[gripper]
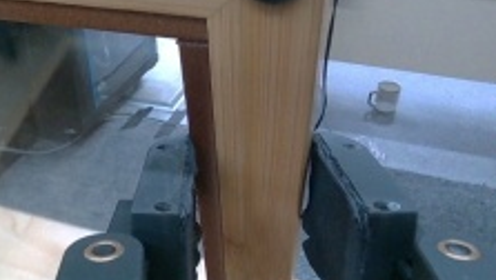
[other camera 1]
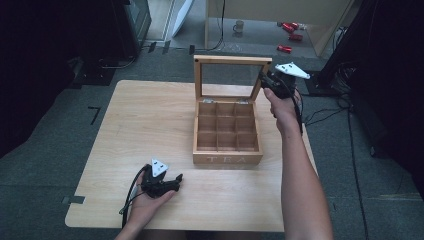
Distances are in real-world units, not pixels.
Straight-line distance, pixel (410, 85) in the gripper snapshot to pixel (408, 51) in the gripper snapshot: 0.71 meters.
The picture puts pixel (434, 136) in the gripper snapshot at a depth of 1.82 meters.
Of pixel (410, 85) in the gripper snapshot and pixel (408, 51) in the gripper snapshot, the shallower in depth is pixel (408, 51) in the gripper snapshot.
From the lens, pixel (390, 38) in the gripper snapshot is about 1.45 meters away.
